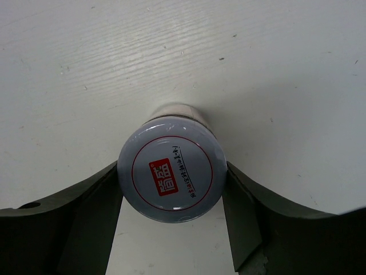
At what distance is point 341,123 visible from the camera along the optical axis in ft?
0.685

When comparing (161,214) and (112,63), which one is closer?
(161,214)

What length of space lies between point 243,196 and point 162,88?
0.453ft

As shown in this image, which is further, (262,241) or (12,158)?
(12,158)

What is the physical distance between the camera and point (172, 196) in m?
0.121

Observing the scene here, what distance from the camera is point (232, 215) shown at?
4.38 inches

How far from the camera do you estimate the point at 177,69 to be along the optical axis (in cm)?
19.8

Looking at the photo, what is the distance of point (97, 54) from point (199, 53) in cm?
8.9

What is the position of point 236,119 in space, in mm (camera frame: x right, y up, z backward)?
(50, 20, -209)

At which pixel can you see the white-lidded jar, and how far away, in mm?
(172, 176), 119 mm

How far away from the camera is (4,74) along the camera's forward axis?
201 millimetres

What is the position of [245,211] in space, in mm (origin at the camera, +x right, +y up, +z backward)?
(25, -28, -89)

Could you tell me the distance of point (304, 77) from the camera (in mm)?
199

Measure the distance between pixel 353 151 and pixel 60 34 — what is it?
29.2 cm

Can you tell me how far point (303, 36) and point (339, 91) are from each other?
0.199 ft

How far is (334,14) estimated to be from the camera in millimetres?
186

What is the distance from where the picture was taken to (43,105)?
0.681 feet
